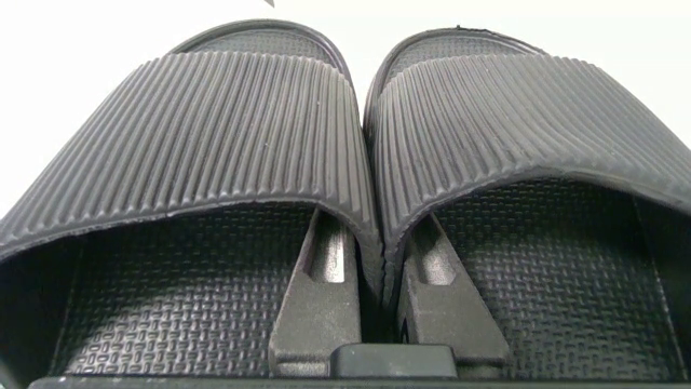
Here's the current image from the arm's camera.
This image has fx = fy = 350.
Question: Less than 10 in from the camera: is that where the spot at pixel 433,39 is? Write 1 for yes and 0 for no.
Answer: 1

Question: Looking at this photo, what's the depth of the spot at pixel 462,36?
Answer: 6.0 in

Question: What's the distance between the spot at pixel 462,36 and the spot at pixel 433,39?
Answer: 0.6 in

